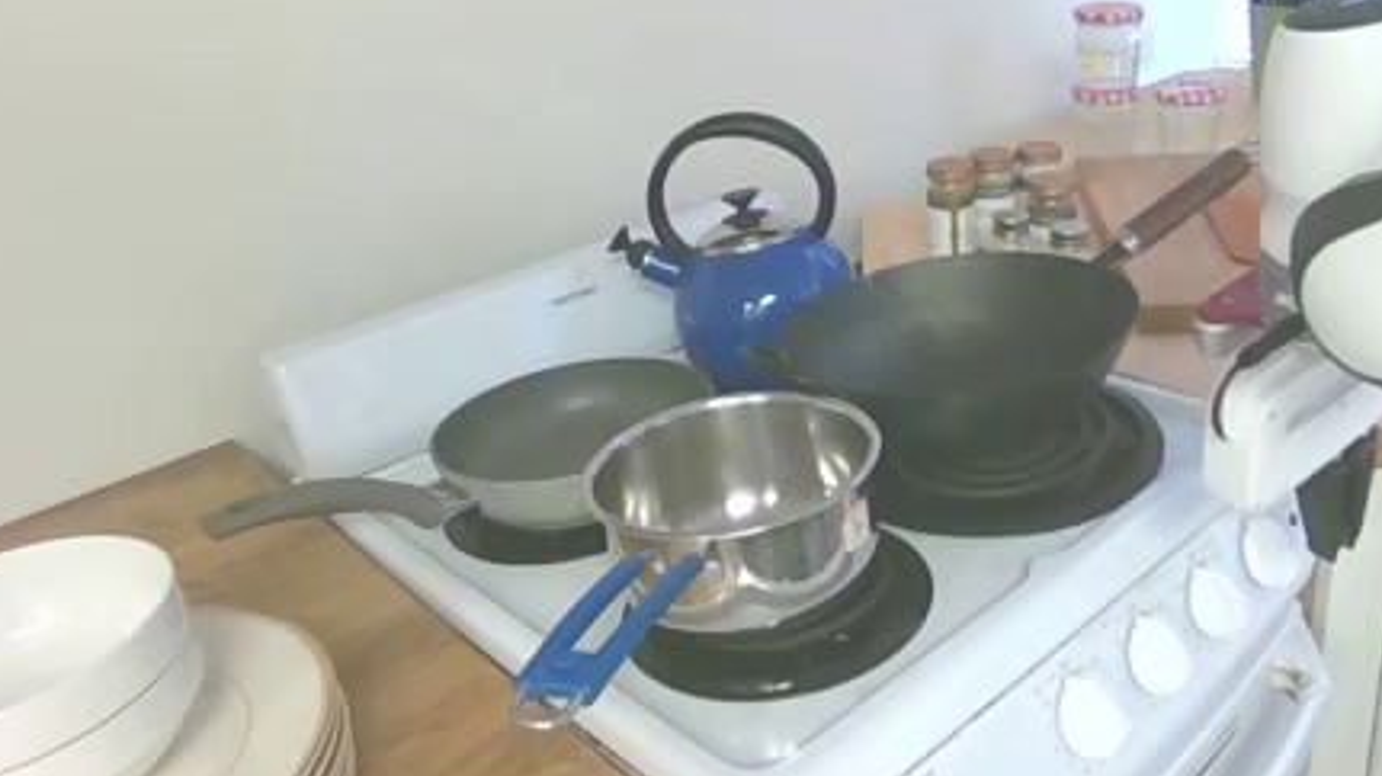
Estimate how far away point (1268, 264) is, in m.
0.662
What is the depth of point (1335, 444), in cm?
69.1
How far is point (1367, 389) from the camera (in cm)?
69.3
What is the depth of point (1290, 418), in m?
0.659
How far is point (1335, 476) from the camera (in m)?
0.720
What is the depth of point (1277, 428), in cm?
64.9
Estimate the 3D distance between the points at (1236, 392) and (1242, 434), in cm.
2.4
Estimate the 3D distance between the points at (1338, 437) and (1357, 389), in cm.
2.8
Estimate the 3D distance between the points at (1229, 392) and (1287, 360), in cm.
4.3
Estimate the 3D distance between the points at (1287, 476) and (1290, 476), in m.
0.003
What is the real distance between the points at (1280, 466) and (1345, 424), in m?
0.055
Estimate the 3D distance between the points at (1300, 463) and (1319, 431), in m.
0.020
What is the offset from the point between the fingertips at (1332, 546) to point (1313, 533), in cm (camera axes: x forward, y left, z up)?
-0.6, 1.4, 0.9
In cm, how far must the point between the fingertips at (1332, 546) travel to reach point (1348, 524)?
2.9
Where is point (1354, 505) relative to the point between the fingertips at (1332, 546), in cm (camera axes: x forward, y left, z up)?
-2.6, -0.3, 3.0
